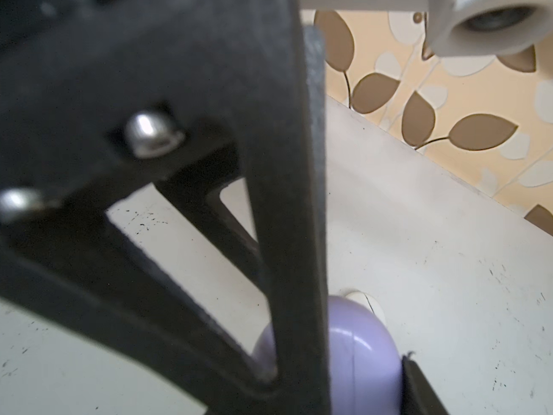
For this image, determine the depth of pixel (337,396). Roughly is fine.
0.08 meters
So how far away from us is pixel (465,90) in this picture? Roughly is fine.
0.48 meters
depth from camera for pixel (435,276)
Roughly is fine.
0.34 meters
